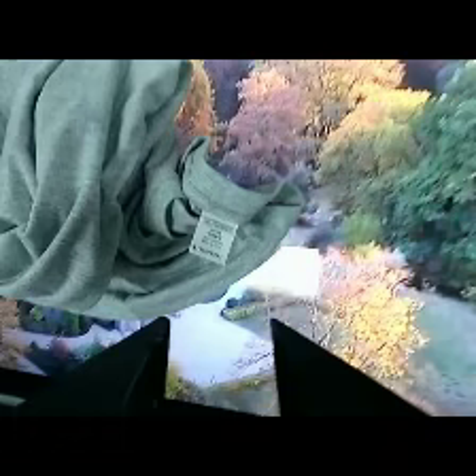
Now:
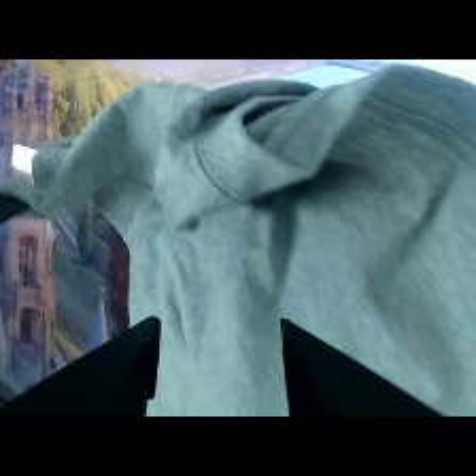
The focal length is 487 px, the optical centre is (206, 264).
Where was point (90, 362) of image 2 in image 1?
on the gripper
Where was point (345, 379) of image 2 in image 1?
on the gripper
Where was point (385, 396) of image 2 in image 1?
on the gripper
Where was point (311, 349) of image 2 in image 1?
on the gripper
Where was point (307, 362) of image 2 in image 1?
on the gripper
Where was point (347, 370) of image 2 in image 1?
on the gripper
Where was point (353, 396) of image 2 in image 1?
on the gripper
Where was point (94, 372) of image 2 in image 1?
on the gripper
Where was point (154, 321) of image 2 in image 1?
on the gripper
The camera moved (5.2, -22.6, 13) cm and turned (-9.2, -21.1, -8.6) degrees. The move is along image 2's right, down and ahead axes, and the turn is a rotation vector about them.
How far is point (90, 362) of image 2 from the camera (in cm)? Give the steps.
In image 1: it moves with the camera, so can't triangulate
Depth by eye ≈ 12.3 cm
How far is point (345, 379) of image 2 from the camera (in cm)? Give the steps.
In image 1: it moves with the camera, so can't triangulate
Depth by eye ≈ 11.7 cm
